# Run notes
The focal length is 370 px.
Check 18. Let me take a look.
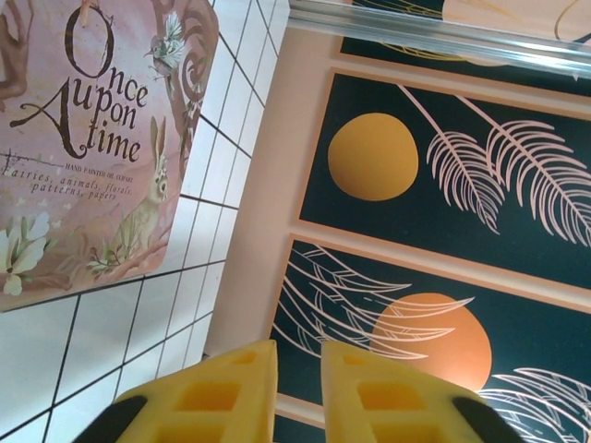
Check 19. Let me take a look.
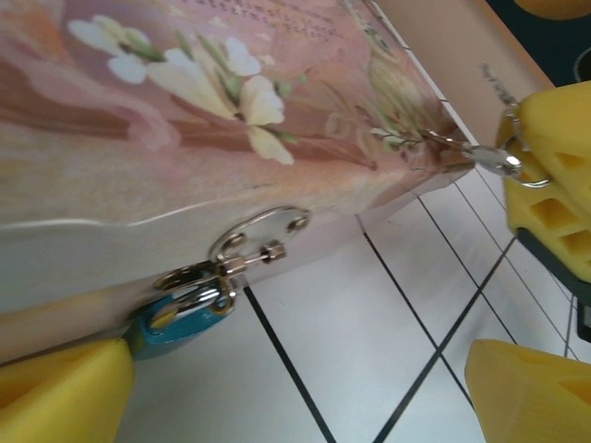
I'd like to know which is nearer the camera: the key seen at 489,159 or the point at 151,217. the point at 151,217
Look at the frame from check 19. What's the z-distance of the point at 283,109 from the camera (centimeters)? approximately 7.5 cm
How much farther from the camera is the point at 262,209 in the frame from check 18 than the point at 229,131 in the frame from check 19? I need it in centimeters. 68.2 cm
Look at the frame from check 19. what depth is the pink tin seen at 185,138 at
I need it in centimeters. approximately 5.5 cm
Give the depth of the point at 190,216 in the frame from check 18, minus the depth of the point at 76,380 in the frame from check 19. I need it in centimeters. 41.4 cm
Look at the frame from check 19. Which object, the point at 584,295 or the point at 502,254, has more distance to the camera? the point at 502,254
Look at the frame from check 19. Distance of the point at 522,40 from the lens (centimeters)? approximately 51.4 cm
